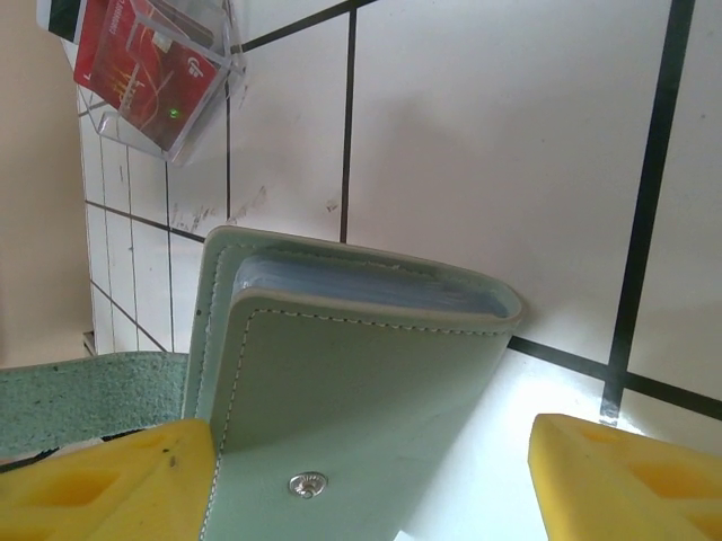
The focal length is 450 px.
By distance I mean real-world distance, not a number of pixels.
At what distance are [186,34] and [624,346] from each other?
8.50 inches

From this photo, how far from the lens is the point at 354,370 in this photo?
0.300ft

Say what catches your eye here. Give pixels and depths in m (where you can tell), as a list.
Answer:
- red card (141, 62): 0.223 m
- clear plastic tray (216, 79)

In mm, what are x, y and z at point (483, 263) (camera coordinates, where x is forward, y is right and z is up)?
(123, 34, 3)

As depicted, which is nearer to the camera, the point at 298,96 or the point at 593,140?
the point at 593,140

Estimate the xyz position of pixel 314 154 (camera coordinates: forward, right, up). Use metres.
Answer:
(0.177, -0.018, 0.048)

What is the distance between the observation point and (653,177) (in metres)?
0.090

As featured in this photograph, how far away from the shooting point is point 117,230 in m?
0.429

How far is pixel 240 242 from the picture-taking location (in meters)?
0.097

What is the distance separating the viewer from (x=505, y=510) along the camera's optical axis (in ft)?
0.409

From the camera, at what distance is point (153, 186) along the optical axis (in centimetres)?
33.4

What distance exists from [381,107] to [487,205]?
0.053 m

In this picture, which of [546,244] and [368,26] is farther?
[368,26]

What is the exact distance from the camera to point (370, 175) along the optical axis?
15.4cm

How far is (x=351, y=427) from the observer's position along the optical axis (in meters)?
0.101

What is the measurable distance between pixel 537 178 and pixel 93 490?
0.365ft

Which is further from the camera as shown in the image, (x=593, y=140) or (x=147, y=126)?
(x=147, y=126)

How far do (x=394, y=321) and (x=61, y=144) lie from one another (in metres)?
0.642
